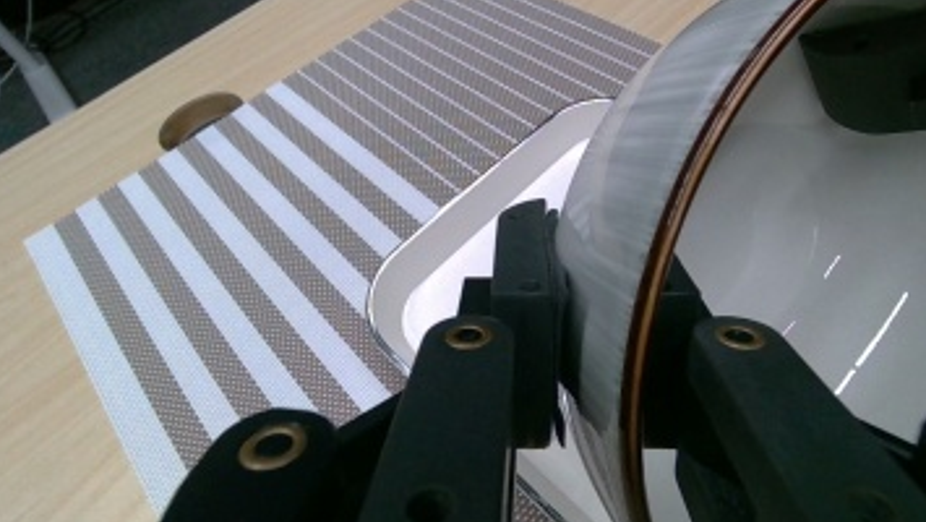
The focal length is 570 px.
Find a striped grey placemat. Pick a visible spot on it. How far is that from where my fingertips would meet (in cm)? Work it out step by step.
Where the fingertips would meet: pixel (569, 259), depth ≈ 11.4 cm
Striped grey placemat: pixel (209, 267), depth ≈ 25.4 cm
Ahead = object depth − fingertip depth = 25.4 − 11.4 = 14.0 cm
Right of the fingertips ≈ -15.0 cm
Down from the fingertips ≈ 1.3 cm
Straight-line distance = √(ahead² + right² + down²) = √(14.0² + (-15.0)² + 1.3²) = 20.6 cm
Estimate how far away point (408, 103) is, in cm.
30.5
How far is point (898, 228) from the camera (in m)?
0.150
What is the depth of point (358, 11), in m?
0.368
